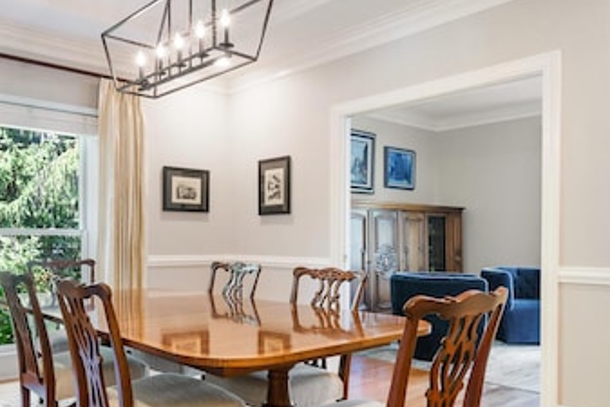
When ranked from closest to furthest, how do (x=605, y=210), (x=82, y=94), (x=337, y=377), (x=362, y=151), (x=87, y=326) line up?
(x=87, y=326) < (x=337, y=377) < (x=605, y=210) < (x=82, y=94) < (x=362, y=151)

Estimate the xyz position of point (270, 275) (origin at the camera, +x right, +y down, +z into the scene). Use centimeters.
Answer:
(-33, 66, 503)

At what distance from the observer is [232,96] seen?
18.1ft

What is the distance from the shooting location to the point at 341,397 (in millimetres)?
2482

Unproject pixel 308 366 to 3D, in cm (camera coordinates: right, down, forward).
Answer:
(1, 78, 264)

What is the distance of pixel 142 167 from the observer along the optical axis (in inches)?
183

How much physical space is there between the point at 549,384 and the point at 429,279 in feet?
5.49

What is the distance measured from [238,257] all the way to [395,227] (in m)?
2.16

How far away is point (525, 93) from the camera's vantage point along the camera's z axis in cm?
680

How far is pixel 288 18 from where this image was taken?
4.22 metres

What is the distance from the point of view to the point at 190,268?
513 centimetres

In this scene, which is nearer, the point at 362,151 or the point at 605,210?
the point at 605,210

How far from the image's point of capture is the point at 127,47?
464cm

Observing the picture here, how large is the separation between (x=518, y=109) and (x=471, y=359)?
636 centimetres

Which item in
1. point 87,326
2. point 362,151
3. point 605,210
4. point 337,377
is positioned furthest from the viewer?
point 362,151

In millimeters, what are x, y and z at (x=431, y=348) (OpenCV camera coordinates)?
(1101, 1289, 4999)

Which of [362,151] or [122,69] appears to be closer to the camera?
[122,69]

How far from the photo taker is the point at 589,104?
3.26 metres

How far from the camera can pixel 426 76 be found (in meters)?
4.00

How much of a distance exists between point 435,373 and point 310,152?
3.48m

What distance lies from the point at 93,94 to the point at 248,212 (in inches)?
68.7

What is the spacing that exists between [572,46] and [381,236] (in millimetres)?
3412

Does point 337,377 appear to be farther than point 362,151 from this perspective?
No
